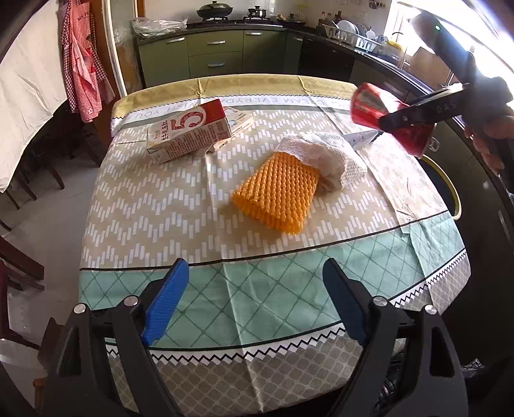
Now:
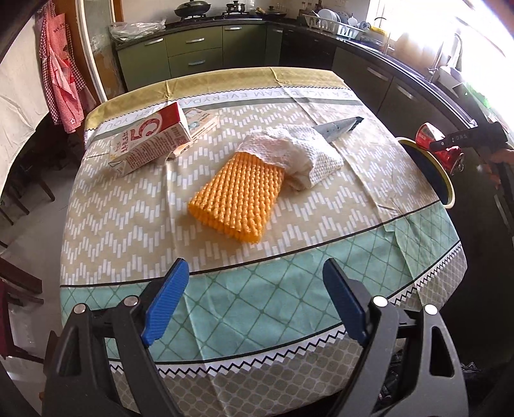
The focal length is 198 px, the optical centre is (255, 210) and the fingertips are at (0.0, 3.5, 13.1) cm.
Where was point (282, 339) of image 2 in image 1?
[316, 323]
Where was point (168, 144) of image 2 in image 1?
[210, 137]
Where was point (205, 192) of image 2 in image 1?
[250, 185]
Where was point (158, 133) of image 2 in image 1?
[203, 126]
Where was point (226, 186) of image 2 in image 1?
[269, 181]
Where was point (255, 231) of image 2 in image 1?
[298, 222]
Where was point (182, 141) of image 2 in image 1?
[224, 136]
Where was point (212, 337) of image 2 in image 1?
[252, 322]
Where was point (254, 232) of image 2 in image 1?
[297, 223]
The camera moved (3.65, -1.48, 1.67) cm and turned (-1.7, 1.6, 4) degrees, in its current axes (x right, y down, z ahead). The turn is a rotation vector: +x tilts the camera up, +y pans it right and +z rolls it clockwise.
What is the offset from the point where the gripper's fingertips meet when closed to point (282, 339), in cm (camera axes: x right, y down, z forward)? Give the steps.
Same point in image 1: (316, 323)
Lens distortion: too large to triangulate
Depth by eye ≈ 14.4 cm
Right of the camera ≈ 2.4 cm
Down from the camera ≈ 11.2 cm
From the fingertips = (right, down, depth) − fingertips = (2.4, 11.2, 14.4) − (0.0, 3.5, 13.1) = (2.4, 7.7, 1.3) cm
Between the fingers? no
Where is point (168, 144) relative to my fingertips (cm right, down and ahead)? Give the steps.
Same point in image 1: (210, 137)
Lens distortion: too large to triangulate
Depth by eye ≈ 22.2 cm
Right of the camera ≈ -10.9 cm
Down from the camera ≈ -8.3 cm
From the fingertips = (right, down, depth) − fingertips = (-10.9, -8.3, 22.2) − (0.0, 3.5, 13.1) = (-10.9, -11.8, 9.1) cm
Between the fingers? no
